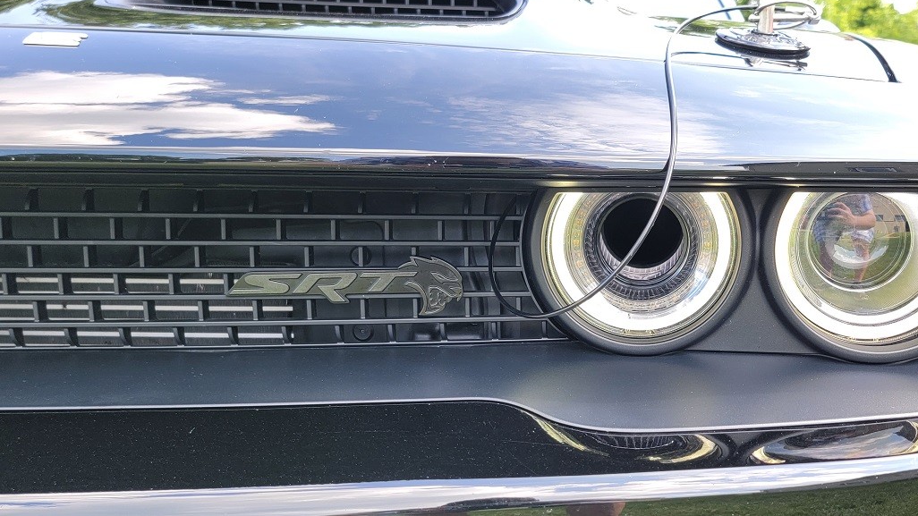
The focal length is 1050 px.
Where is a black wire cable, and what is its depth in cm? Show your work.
Position in the image: (658, 198)
Opposite edges: (522, 317), (746, 5)
Size in the image = √((746 - 522)² + (317 - 5)²) = 384 px
Physical size ≈ 32.7 cm
Distance = focal length × physical size / size in the image = 1050 × 32.7 / 384 = 89.4 cm
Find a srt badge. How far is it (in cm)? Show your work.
Position in the image: (359, 283)
Opposite edges: (227, 291), (462, 283)
Size in the image = √((462 - 227)² + (291 - 283)²) = 235 px
Physical size ≈ 22.1 cm
Distance = focal length × physical size / size in the image = 1050 × 22.1 / 235 = 98.7 cm
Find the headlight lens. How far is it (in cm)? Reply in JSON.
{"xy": [877, 263], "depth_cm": 100.0}
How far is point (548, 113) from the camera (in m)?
0.918
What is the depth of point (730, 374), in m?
0.983
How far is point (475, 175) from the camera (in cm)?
89.1
